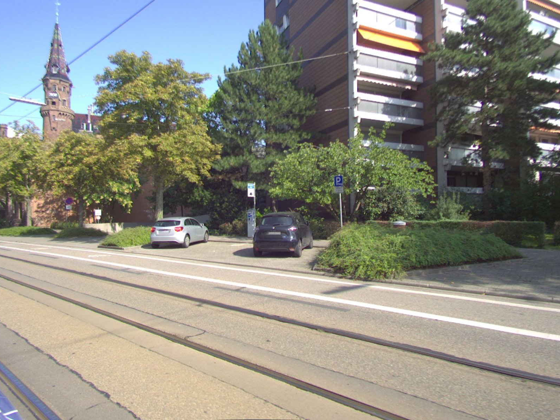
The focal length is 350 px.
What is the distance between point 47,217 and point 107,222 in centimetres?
981

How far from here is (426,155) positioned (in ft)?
76.0

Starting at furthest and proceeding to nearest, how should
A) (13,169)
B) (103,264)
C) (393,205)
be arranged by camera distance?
(13,169), (393,205), (103,264)

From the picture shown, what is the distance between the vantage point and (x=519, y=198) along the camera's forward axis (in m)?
18.8

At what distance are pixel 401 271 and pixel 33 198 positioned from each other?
4549 centimetres

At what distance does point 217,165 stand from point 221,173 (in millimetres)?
1206

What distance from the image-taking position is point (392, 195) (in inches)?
738

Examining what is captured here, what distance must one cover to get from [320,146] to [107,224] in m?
32.3

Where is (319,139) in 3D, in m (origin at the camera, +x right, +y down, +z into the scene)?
(2.69, -4.71, 24.18)

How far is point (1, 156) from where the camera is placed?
1333 inches

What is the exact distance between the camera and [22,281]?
8076 mm

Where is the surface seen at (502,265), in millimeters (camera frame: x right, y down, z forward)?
(5789, 1409, 9498)

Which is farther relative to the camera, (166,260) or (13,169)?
(13,169)

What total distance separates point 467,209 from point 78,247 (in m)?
21.6

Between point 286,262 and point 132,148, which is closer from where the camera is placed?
point 286,262

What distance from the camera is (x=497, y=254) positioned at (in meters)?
9.81

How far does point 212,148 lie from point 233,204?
3794 millimetres

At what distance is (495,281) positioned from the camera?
7.70m

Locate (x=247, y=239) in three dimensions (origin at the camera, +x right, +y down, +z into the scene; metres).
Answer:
(-1.93, 1.69, 20.51)

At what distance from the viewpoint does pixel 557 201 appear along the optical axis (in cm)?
1763

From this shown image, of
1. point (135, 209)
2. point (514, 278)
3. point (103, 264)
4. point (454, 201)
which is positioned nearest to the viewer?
point (514, 278)

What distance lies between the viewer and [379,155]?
1667 cm

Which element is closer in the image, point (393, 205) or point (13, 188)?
point (393, 205)
